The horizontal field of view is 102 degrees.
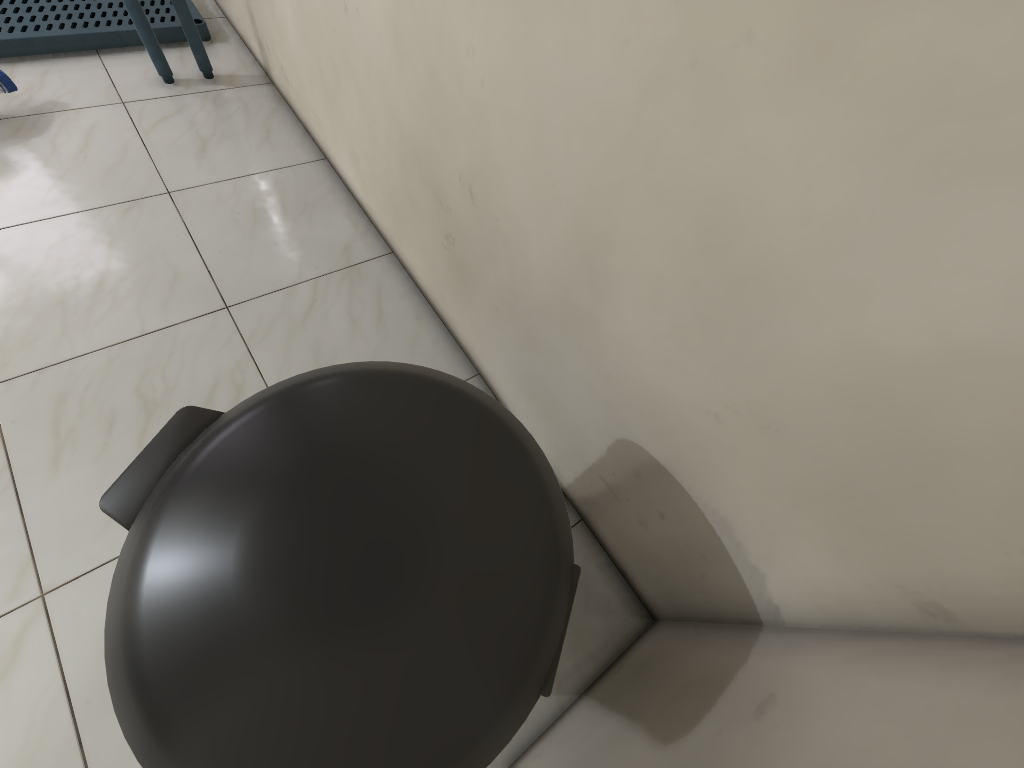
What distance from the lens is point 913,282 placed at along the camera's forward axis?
0.199 m

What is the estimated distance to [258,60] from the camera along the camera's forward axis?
1004 mm

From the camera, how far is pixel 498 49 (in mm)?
351

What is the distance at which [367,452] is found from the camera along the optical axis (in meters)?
0.236

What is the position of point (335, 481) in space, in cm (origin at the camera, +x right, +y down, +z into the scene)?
(-9.5, 5.3, 22.5)

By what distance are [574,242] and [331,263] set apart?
22.16 inches

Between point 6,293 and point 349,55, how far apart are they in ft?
2.072

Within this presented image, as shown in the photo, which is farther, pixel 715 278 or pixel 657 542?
pixel 657 542

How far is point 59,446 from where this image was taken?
0.550 m

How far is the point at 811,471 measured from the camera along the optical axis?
287mm

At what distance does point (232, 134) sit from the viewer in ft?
2.890

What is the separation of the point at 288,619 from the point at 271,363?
1.837 ft

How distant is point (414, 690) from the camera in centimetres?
19.5

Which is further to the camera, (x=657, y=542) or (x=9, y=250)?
(x=9, y=250)

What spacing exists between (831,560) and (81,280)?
3.389ft

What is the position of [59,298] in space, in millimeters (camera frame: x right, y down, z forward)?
(-701, -132, 644)

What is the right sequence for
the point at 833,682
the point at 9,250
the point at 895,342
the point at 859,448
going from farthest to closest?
the point at 9,250, the point at 833,682, the point at 859,448, the point at 895,342

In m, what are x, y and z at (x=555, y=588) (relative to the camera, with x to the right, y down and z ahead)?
(0.025, 0.117, 0.237)

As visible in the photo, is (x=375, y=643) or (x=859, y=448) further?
(x=859, y=448)

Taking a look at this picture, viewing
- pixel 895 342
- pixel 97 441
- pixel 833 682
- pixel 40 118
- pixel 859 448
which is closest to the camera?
pixel 895 342

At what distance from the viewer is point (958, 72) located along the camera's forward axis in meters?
0.161

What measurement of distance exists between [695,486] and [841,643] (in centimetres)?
14.7

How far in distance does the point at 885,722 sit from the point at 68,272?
1.084 metres
